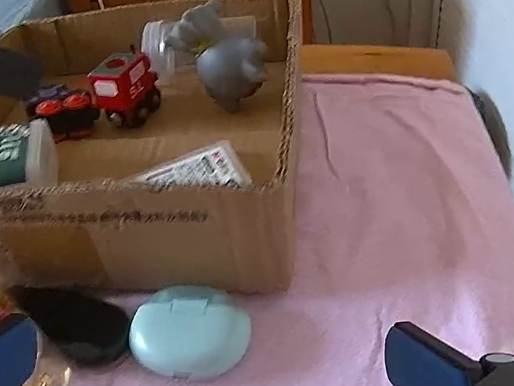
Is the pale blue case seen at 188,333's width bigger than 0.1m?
No.
